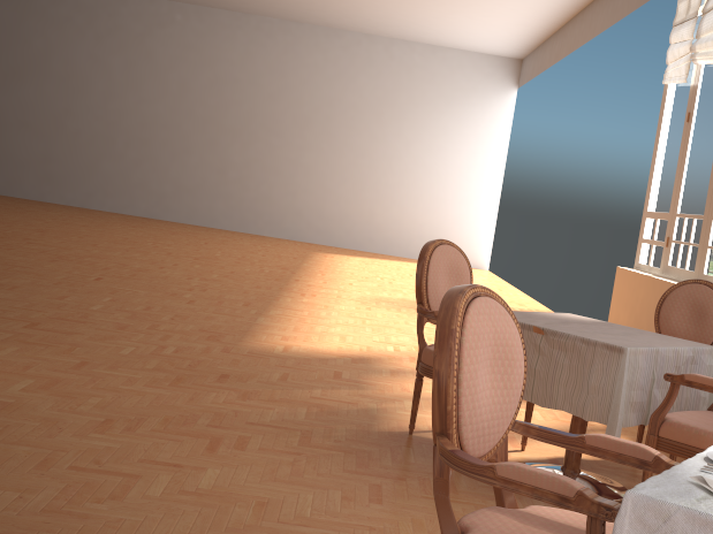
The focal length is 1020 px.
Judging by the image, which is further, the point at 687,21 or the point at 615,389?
the point at 687,21

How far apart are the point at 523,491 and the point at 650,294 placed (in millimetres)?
6102

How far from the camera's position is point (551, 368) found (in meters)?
3.99

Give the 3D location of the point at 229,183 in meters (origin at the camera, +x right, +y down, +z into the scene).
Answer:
(-2.34, -1.55, 19.03)

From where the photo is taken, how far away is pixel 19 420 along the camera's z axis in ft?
13.5

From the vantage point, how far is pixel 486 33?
54.8ft

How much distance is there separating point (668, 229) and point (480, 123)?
11.2 meters

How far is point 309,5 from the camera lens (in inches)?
662

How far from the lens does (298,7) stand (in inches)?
677

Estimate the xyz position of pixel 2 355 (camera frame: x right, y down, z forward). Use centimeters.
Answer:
(-178, 44, 528)

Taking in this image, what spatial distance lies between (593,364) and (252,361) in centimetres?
273

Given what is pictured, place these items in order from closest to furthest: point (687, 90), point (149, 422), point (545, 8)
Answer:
1. point (149, 422)
2. point (687, 90)
3. point (545, 8)

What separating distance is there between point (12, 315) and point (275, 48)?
13.1 m

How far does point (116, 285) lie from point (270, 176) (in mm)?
10521

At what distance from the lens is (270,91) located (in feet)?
62.0

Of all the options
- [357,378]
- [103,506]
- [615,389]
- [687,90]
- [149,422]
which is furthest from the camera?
[687,90]

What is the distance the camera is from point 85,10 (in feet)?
61.8

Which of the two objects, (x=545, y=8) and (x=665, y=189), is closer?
(x=665, y=189)

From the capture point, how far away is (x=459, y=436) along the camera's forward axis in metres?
2.25

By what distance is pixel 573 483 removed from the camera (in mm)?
1905

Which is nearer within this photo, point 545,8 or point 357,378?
point 357,378

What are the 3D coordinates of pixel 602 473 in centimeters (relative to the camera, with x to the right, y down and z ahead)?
(112, 94, 463)

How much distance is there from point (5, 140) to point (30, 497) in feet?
55.5
